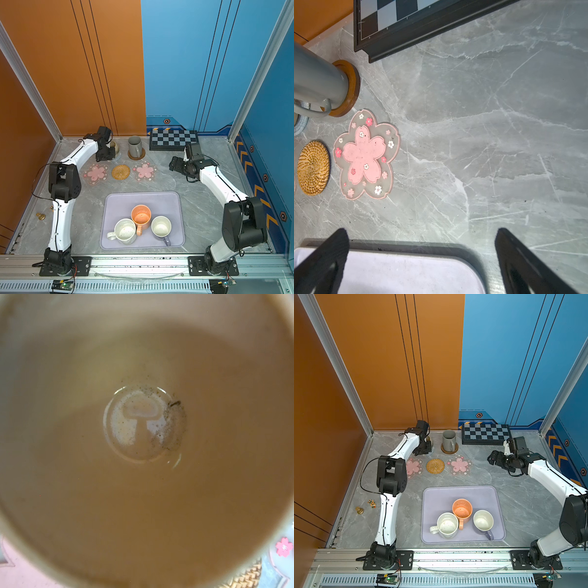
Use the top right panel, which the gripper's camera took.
- Could you estimate how far the brown ringed disc at (351,86) is from the camera? (in centimeters) Round it.
- Approximately 32cm.
- How far does the tall grey mug at (298,74) sit to either side of the jaws? (in centimeters) Round it.
- Left by 18cm.
- In gripper-forward terms, how far away is the grey spiral coaster at (300,126) from the tips? (in centimeters) Round it.
- Approximately 29cm.
- Would the gripper still be short of the tan rattan round at (313,168) after advancing 40cm in the direction it points?
- No.
- alignment move for the brown ringed disc at (351,86)? (in centimeters) Round it.
- Left by 14cm, then up by 4cm.
- left or right of the jaws: the tan rattan round at (313,168)
- Left.
- In the direction the gripper is pointing, how far off is the tall grey mug at (298,74)? (in centimeters) Round it.
- Approximately 19cm.
